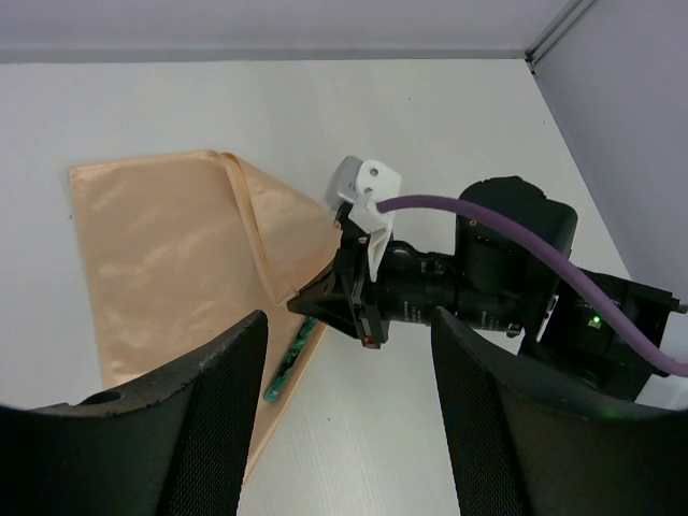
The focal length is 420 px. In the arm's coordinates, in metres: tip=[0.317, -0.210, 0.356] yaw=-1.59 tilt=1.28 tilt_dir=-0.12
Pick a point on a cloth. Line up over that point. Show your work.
Cloth: pixel (195, 241)
Where the gripper would land: (248, 392)
Offset right in the picture ≈ -0.074 m
Offset up in the picture ≈ 0.165 m
Picture right, in the arm's axes = (cos(yaw), sin(yaw)) = (cos(-1.59), sin(-1.59)) = (-0.019, -1.000)
Picture up, in the arm's axes = (-sin(yaw), cos(yaw)) = (1.000, -0.019)
Move = offset right × picture right + offset up × picture up = -0.074 × (-0.019, -1.000) + 0.165 × (1.000, -0.019) = (0.166, 0.071) m
Goal = tip + move = (0.317, -0.210) + (0.166, 0.071) = (0.483, -0.139) m
Length of the move = √(0.166² + 0.071²) = 0.181 m
Already lined up (within 0.02 m)? 0.181 ≥ 0.02, so no
